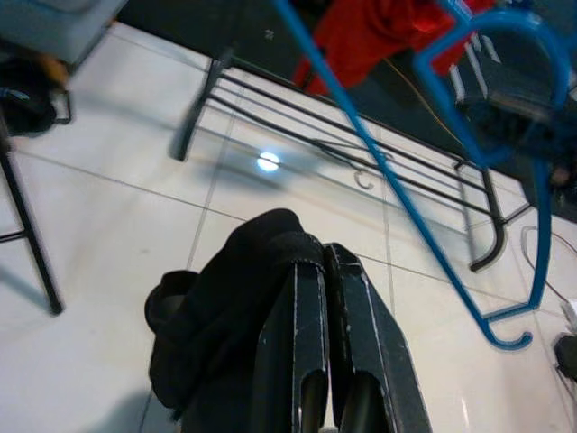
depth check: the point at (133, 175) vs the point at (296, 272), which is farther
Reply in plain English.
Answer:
Ranking the point at (133, 175) and the point at (296, 272) by depth, the farther comes out as the point at (133, 175).
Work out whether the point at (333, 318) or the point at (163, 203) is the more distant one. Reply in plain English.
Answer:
Ranking the point at (333, 318) and the point at (163, 203) by depth, the farther comes out as the point at (163, 203).
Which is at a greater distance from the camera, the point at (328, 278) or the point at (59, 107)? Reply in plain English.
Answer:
Comparing the point at (328, 278) with the point at (59, 107), the object at greater depth is the point at (59, 107).
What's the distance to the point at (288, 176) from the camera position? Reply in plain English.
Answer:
The distance from the camera to the point at (288, 176) is 1120 millimetres.
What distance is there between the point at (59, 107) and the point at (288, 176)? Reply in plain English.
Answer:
The actual distance between the point at (59, 107) and the point at (288, 176) is close to 629 millimetres.
